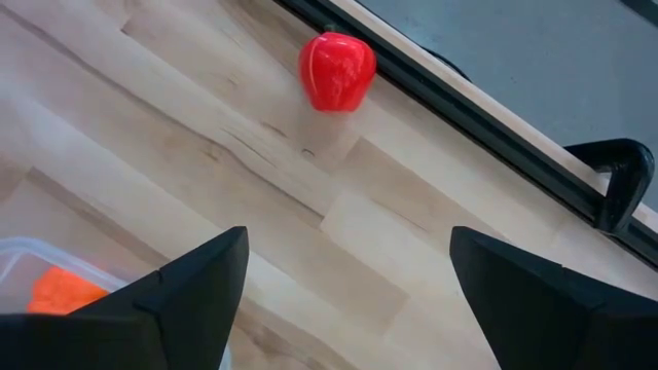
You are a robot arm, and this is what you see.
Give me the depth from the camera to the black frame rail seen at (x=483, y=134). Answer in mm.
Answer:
278
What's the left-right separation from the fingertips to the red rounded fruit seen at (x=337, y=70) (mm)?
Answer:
4 left
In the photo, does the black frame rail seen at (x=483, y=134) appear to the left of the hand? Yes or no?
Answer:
no
